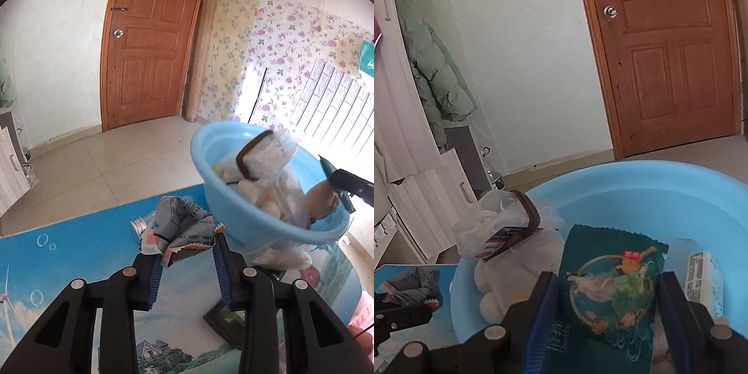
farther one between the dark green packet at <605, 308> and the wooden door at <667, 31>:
the wooden door
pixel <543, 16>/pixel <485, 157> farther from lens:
pixel <485, 157>
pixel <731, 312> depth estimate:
0.18 m
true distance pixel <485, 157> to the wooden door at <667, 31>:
1.25 m
